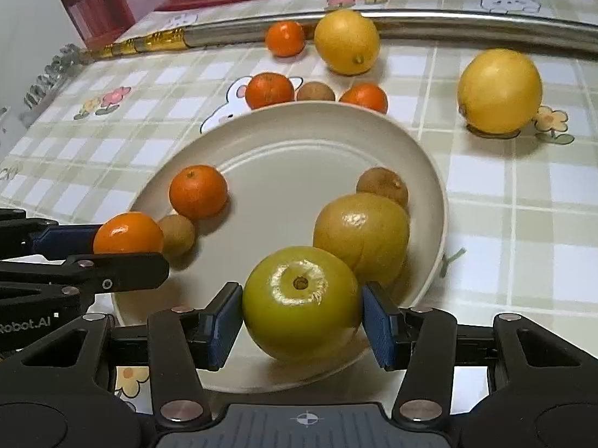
In a mirror-image copy of this picture, where would the yellow-green apple be relative to the orange @ (127, 232): left or right? left
Suppose a haze effect is added that grows stronger toward the top of the picture; which of the yellow-green apple or the orange @ (127, 232) looks hazier? the orange
If the picture were mirrored horizontally, on which side of the orange @ (127, 232) would the yellow-green apple show up, left or right? left
A list sorted from nearest to farthest from the camera puts the yellow-green apple before the orange @ (127, 232). Is that order wrong or correct? correct
A horizontal line sweeps up the photo from the bottom edge. Which of the orange @ (127, 232) or the yellow-green apple does it touch first? the yellow-green apple
